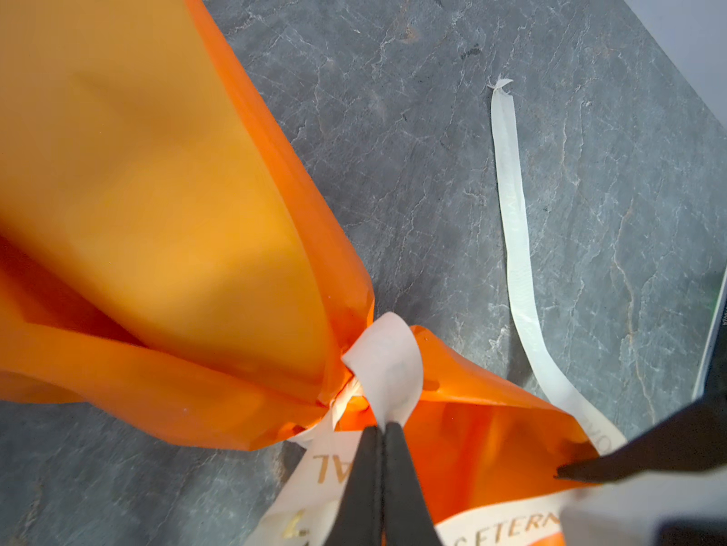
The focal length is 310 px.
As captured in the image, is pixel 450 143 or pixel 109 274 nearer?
pixel 109 274

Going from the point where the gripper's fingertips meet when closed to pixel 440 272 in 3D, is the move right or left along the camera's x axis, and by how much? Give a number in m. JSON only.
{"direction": "right", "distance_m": 0.054}

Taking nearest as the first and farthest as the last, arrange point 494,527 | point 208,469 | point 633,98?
point 494,527, point 208,469, point 633,98

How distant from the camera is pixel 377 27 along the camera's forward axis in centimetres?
24.8

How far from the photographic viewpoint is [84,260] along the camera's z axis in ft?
0.320

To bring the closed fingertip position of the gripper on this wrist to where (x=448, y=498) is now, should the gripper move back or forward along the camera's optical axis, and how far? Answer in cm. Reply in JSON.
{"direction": "forward", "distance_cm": 3.7}

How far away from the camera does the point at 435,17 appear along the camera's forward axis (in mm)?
268

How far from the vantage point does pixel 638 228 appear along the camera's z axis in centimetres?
29.7

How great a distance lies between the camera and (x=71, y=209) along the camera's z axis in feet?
0.295

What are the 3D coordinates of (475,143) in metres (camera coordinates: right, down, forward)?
(0.096, -0.103, 0.256)

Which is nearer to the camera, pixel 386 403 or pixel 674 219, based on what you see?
pixel 386 403

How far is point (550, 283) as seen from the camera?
0.252 metres

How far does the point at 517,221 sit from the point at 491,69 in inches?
5.42

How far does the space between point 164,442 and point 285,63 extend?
233 millimetres

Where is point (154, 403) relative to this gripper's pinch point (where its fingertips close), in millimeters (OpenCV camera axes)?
(-75, -8, 14)

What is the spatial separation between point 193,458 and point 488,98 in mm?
326

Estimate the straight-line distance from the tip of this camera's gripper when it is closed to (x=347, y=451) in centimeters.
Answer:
3.1

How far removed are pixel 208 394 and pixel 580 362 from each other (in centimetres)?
27.1

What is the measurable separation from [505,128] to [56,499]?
36.6 cm

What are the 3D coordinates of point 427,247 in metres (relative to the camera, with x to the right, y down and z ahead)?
(0.048, -0.018, 0.225)

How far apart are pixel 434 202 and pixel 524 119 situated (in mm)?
132

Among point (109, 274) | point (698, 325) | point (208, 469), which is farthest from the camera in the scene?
point (698, 325)

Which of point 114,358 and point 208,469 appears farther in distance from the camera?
point 208,469

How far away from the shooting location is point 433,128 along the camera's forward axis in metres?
0.246

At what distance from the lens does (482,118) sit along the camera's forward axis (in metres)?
0.263

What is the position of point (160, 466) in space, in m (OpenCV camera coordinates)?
(-0.103, 0.092, 0.162)

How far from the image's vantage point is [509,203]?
0.255 m
